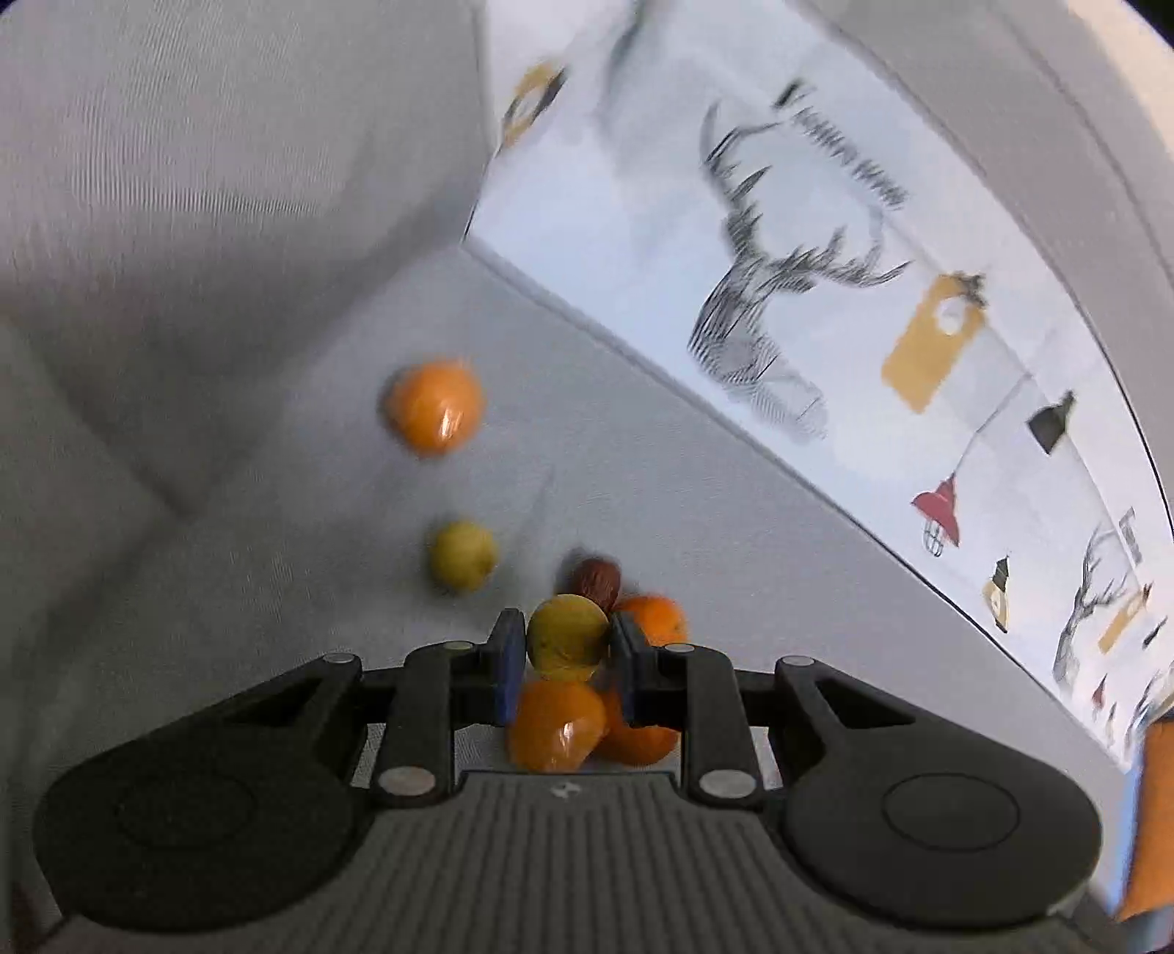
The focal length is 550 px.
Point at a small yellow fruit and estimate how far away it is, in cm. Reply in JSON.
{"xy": [567, 635], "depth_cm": 14.5}
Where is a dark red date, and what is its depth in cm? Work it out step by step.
Location: (596, 577)
Edges: (575, 568), (620, 592)
Span in the image = √((620 - 575)² + (592 - 568)²) = 51 px
Real span ≈ 2.1 cm
Depth = focal length × real span / span in the image = 550 × 2.1 / 51 = 22.6 cm
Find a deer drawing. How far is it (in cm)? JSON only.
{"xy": [737, 321], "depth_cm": 35.1}
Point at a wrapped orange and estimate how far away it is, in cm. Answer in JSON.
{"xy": [435, 404], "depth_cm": 21.1}
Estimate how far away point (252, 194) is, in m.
0.107
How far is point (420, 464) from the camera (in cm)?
23.0
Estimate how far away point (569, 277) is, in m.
0.307
